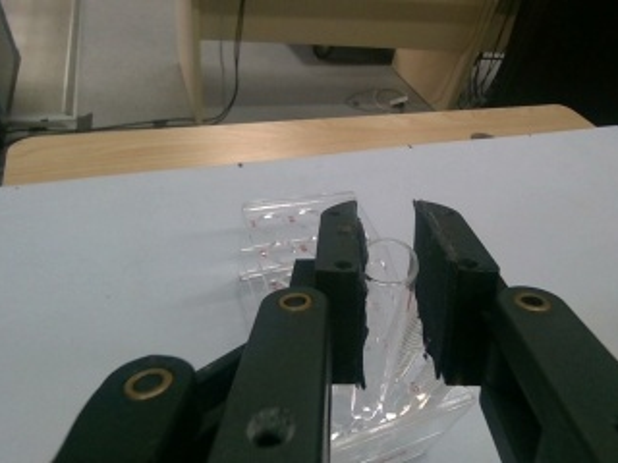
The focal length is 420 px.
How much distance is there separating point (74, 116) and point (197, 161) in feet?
4.619

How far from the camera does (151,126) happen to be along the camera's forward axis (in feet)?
5.344

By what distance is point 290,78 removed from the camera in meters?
2.069

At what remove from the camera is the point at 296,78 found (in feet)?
6.820

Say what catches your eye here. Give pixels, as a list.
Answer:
- clear tube (391,265)

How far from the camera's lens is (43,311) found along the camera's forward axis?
280 mm

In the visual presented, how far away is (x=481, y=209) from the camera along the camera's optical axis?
418mm

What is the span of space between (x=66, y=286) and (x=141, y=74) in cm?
184.9

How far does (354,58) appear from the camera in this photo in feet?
7.827

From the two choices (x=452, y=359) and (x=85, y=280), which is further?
(x=85, y=280)

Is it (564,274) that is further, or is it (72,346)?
(564,274)

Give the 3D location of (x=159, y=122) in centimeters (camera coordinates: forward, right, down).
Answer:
(164.8, -56.6, -41.7)

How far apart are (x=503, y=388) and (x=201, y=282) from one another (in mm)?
264

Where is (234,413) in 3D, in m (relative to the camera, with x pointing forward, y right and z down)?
(0.052, -0.009, 0.022)

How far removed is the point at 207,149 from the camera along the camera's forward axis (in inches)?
18.07

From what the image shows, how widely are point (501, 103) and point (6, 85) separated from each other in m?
1.720

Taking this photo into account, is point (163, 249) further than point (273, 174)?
No

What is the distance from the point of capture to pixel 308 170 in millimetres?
423
